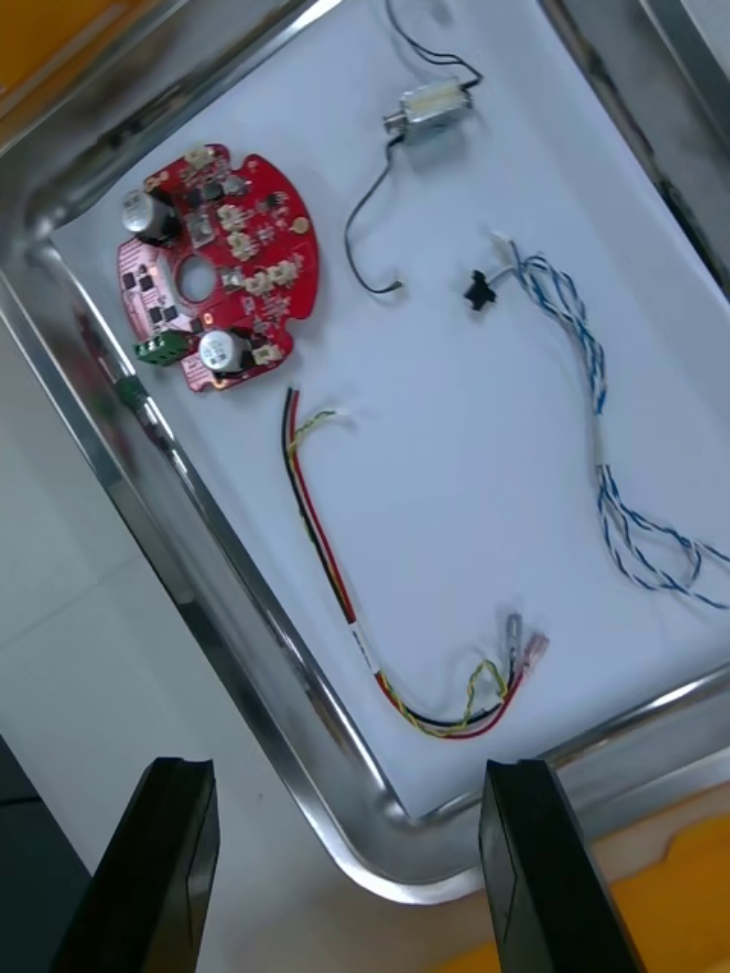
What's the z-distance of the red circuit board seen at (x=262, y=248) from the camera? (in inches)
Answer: ~9.1 inches
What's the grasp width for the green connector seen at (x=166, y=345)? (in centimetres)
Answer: ~1.4 centimetres
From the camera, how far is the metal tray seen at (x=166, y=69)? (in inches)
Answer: ~9.0 inches
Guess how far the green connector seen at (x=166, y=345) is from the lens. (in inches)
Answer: ~9.5 inches
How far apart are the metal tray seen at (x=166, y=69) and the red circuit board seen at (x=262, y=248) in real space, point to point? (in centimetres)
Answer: ~7.8 centimetres
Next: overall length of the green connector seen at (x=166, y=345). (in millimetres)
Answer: ~24 millimetres
